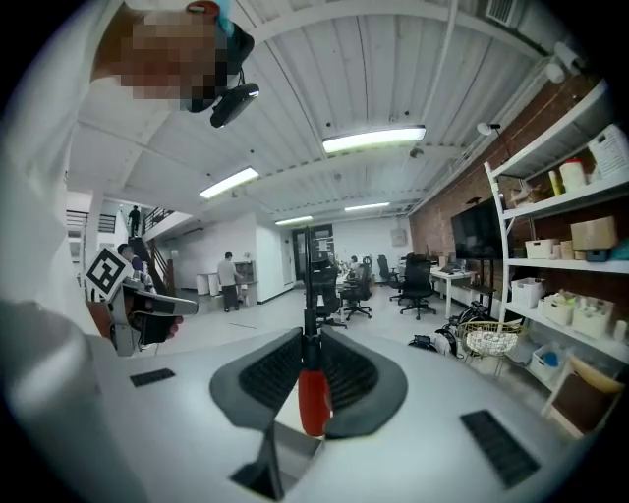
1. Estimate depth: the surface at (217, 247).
4198 millimetres.
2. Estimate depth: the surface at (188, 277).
4623 millimetres.
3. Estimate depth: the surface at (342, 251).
5223 millimetres.
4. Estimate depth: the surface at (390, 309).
2662 millimetres.
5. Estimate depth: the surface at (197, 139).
1286 millimetres.
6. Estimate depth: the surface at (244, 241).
3932 millimetres.
